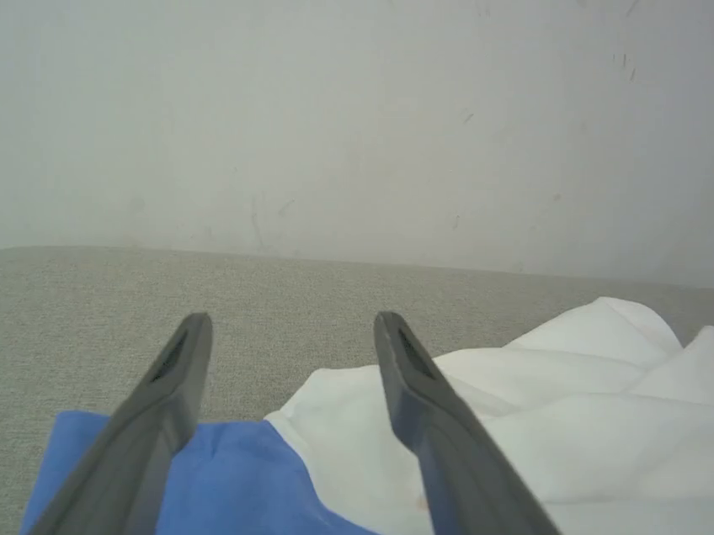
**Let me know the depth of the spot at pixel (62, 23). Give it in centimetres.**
Somewhere near 36.5 centimetres.

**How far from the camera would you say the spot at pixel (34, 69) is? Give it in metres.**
0.380 metres.

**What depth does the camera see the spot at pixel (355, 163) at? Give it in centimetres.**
50.2 centimetres, roughly.

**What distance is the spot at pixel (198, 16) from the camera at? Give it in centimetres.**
The camera is 38.7 centimetres from the spot at pixel (198, 16).

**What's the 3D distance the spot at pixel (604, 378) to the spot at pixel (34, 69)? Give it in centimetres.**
I'd say 55.3 centimetres.

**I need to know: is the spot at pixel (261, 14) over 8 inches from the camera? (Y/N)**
Y.

